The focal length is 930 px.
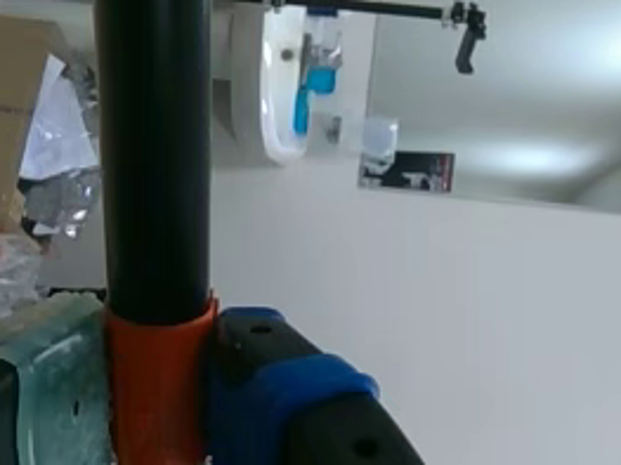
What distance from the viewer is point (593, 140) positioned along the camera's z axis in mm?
2443

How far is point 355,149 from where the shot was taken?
7.933ft

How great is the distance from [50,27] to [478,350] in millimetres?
1321

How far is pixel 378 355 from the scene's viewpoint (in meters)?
2.445

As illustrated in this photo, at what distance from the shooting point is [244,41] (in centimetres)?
213.7

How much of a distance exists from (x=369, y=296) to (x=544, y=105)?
26.16 inches

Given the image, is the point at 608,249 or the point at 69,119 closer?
the point at 69,119

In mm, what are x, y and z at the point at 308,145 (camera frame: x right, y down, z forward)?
(-10, -226, 2476)

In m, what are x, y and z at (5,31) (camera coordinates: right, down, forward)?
(-0.679, -0.445, 2.054)

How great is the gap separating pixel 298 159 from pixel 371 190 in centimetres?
20.9

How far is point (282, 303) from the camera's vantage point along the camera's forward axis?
2.466 meters

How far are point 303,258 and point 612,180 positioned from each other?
0.816 metres

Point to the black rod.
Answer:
(149,34)

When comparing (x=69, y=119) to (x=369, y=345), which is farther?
(x=369, y=345)

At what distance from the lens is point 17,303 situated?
6.872 ft

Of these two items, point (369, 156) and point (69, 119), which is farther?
point (369, 156)

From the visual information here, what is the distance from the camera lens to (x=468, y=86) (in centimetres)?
247.6

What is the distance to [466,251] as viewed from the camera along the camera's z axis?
8.044 ft
